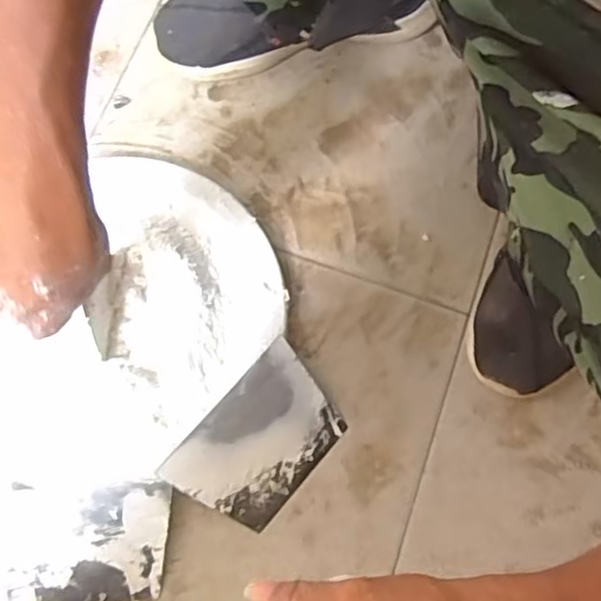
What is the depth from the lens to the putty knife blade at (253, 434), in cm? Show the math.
Opposite edges: (295, 352), (172, 487)
Physical span across the line of sight ≈ 15.2 cm
Span in the image = √((295 - 172)² + (487 - 352)²) = 183 px
Focal length ≈ 630 px
Depth = focal length · physical span / span in the image = 630 · 15.2 / 183 = 52.3 cm
